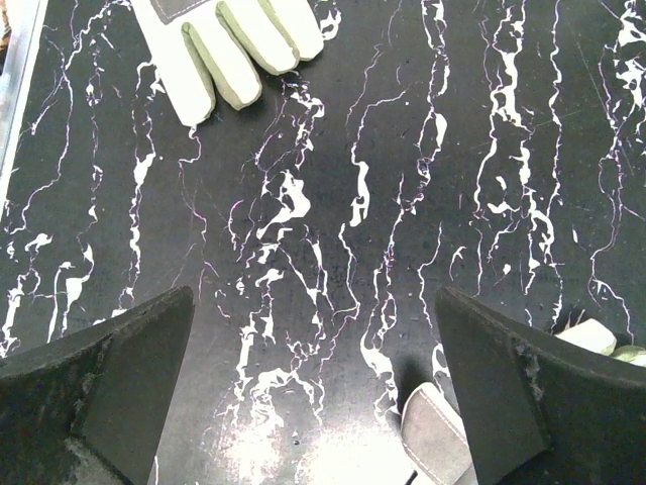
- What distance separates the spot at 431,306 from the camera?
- roughly 302 mm
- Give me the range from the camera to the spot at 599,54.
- roughly 318 mm
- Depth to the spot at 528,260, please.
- roughly 303 mm
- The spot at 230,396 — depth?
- roughly 301 mm
